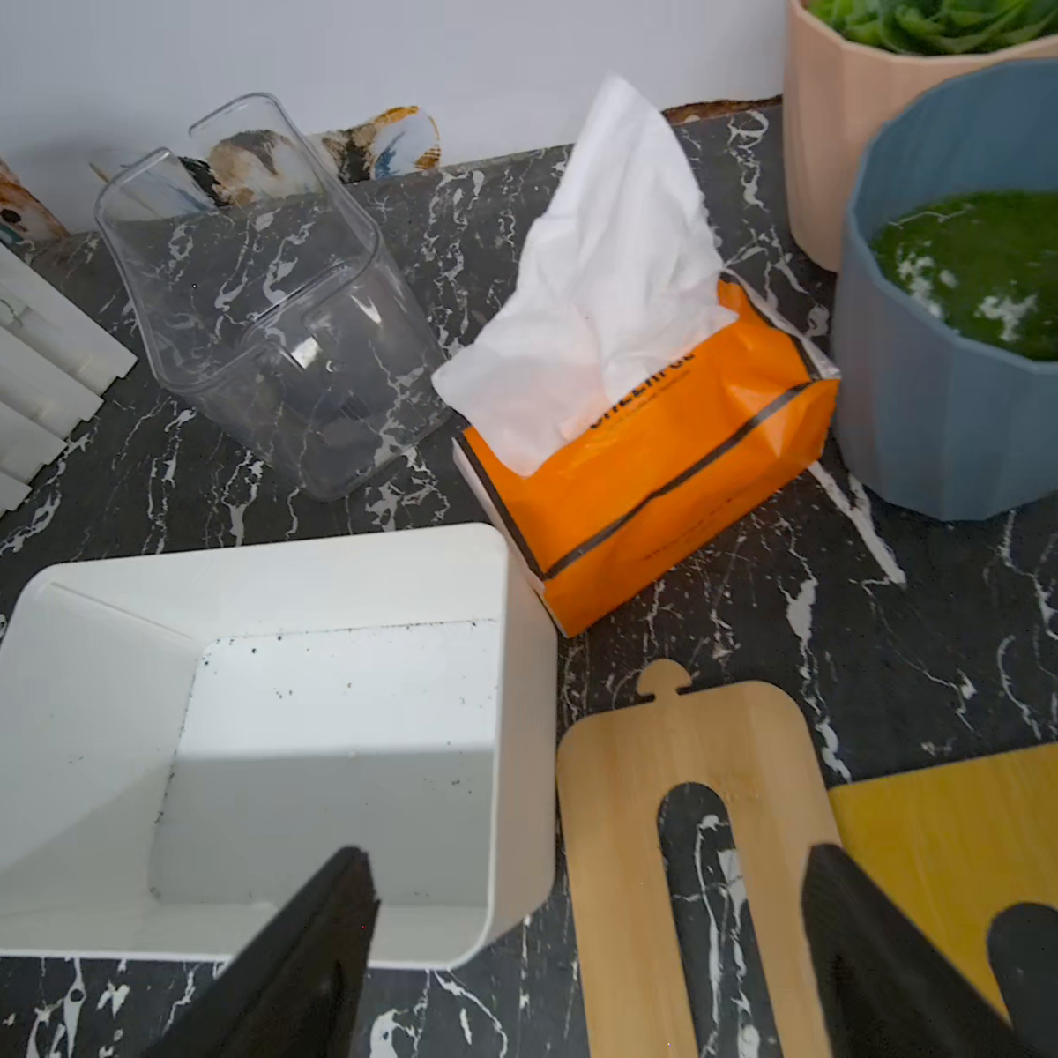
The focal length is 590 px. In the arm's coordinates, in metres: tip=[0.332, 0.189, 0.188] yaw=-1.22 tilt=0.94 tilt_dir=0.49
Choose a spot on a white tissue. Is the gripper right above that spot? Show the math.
White tissue: at (611, 306)
Spot straight below the gripper: (672, 861)
Gap right in the image ≈ -0.005 m
Gap up in the image ≈ 0.183 m
Image right, in the arm's axes = (cos(yaw), sin(yaw)) = (cos(-1.22), sin(-1.22)) = (0.344, -0.939)
Image up, in the arm's axes = (-sin(yaw), cos(yaw)) = (0.939, 0.344)
Move = gap right · image right + gap up · image up = -0.005 · (0.344, -0.939) + 0.183 · (0.939, 0.344) = (0.170, 0.068) m
New position = tip + move = (0.332, 0.189) + (0.170, 0.068) = (0.502, 0.257) m
Distance to move = √(0.170² + 0.068²) = 0.183 m
Lined up (within 0.02 m)? 0.183 ≥ 0.02, so no
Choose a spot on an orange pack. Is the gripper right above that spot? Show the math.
Orange pack: at (717, 431)
Spot straight below the gripper: (672, 861)
Gap right in the image ≈ 0.033 m
Gap up in the image ≈ 0.148 m
Image right, in the arm's axes = (cos(yaw), sin(yaw)) = (cos(-1.22), sin(-1.22)) = (0.344, -0.939)
Image up, in the arm's axes = (-sin(yaw), cos(yaw)) = (0.939, 0.344)
Move = gap right · image right + gap up · image up = 0.033 · (0.344, -0.939) + 0.148 · (0.939, 0.344) = (0.150, 0.020) m
New position = tip + move = (0.332, 0.189) + (0.150, 0.020) = (0.482, 0.209) m
Distance to move = √(0.150² + 0.020²) = 0.151 m
Lined up (within 0.02 m)? 0.151 ≥ 0.02, so no
